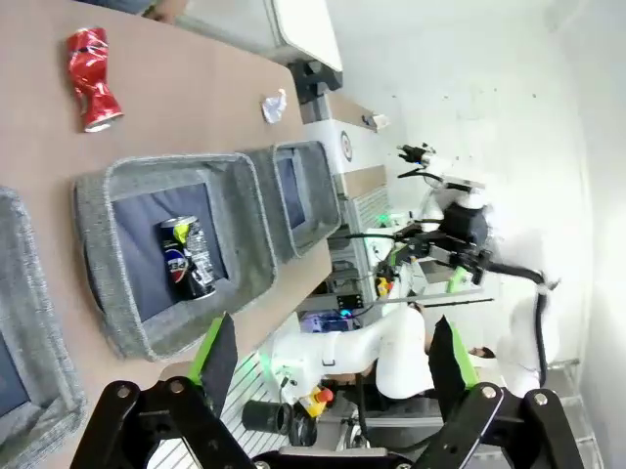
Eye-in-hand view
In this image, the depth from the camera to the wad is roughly 75.7cm.
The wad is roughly 5.5cm across.
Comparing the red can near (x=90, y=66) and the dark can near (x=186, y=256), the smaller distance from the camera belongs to the red can.
